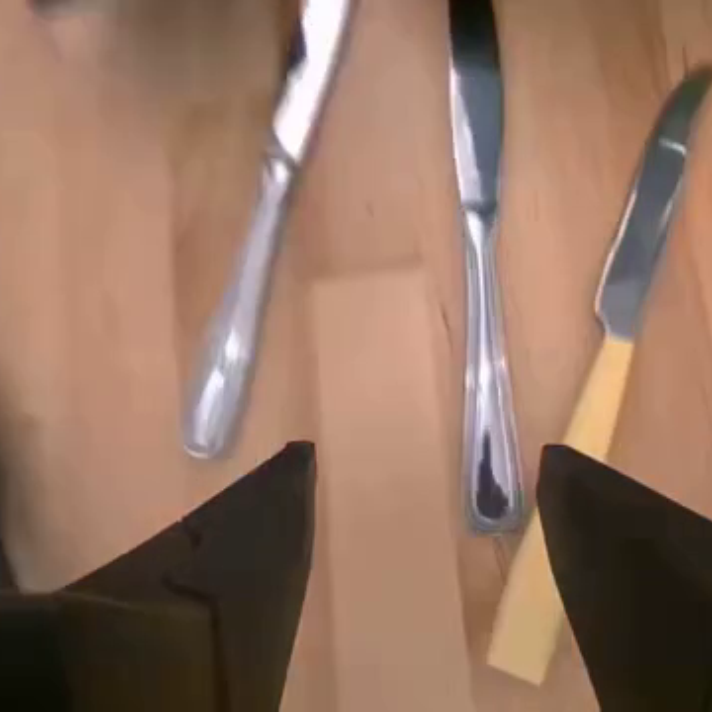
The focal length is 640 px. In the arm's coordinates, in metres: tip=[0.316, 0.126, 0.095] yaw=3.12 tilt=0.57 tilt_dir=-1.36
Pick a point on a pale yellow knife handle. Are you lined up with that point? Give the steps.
Pale yellow knife handle: at (529, 614)
Where the gripper would land: (455, 475)
Offset right in the picture: about 0.023 m
Offset up in the picture: about -0.045 m
Picture right, in the arm's axes = (cos(yaw), sin(yaw)) = (cos(3.12), sin(3.12)) = (-1.000, 0.022)
Picture up, in the arm's axes = (-sin(yaw), cos(yaw)) = (-0.022, -1.000)
Move = offset right * picture right + offset up * picture up = 0.023 * (-1.000, 0.022) + (-0.045) * (-0.022, -1.000) = (-0.022, 0.046) m
Goal = tip + move = (0.316, 0.126) + (-0.022, 0.046) = (0.294, 0.172) m
Distance to move = sqrt((-0.022)^2 + 0.046^2) = 0.051 m
Lined up (within 0.02 m)? 0.051 >= 0.02, so no
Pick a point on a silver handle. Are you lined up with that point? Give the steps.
Silver handle: at (489, 447)
Where the gripper would land: (455, 475)
Offset right in the picture: about 0.012 m
Offset up in the picture: about 0.009 m
Picture right, in the arm's axes = (cos(yaw), sin(yaw)) = (cos(3.12), sin(3.12)) = (-1.000, 0.022)
Picture up, in the arm's axes = (-sin(yaw), cos(yaw)) = (-0.022, -1.000)
Move = offset right * picture right + offset up * picture up = 0.012 * (-1.000, 0.022) + 0.009 * (-0.022, -1.000) = (-0.012, -0.009) m
Goal = tip + move = (0.316, 0.126) + (-0.012, -0.009) = (0.304, 0.117) m
Distance to move = sqrt((-0.012)^2 + (-0.009)^2) = 0.015 m
Lined up (within 0.02 m)? 0.015 < 0.02, so yes
